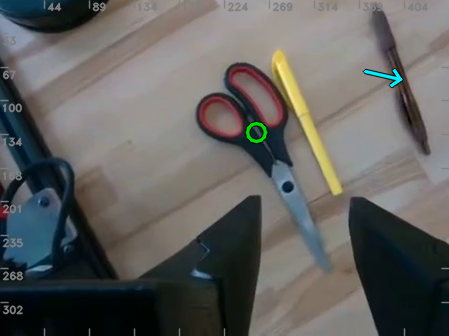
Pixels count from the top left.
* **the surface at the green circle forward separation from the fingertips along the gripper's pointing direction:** 0.186 m
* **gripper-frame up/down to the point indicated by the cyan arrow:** up by 0.014 m
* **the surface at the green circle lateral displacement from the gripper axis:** left by 0.027 m
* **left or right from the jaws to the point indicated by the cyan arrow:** right
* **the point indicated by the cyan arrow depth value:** 0.296 m
